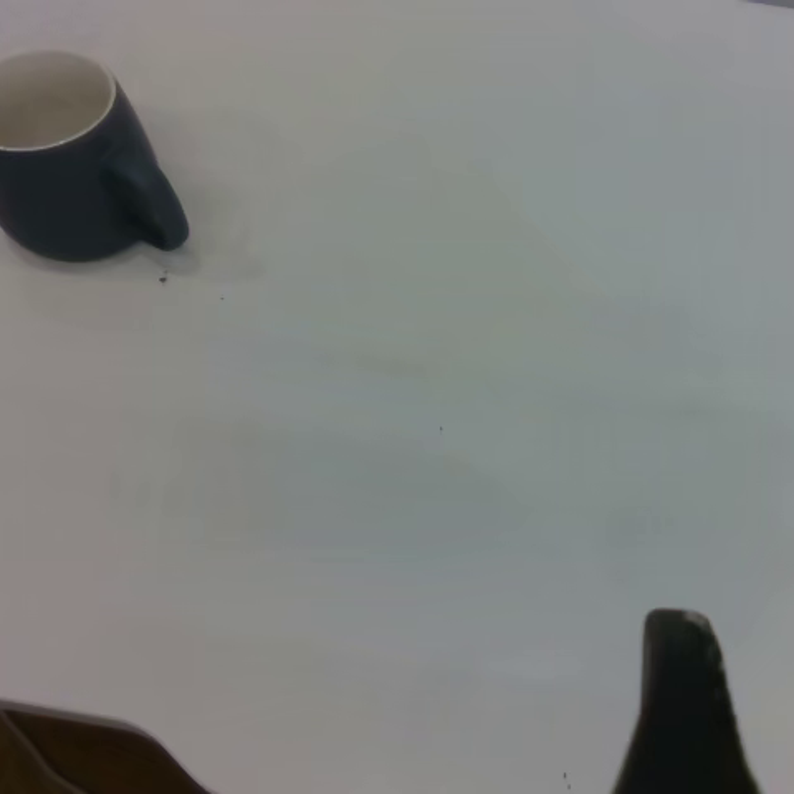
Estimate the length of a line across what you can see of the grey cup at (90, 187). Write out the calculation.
Real size ≈ 10.8 cm
Endpoints: (90, 60), (90, 260)
Apparent size = 260 - 60 = 200 px
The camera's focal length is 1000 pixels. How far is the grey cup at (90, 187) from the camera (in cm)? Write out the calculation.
Distance = focal length × real size / apparent size = 1000 × 10.8 / 200 = 54.0 cm
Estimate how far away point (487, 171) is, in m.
0.64
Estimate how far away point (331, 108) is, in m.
0.66
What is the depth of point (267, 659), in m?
0.47
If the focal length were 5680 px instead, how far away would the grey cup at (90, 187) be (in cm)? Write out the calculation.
Distance = focal length × real size / apparent size = 5680 × 10.8 / 200 = 306.7 cm
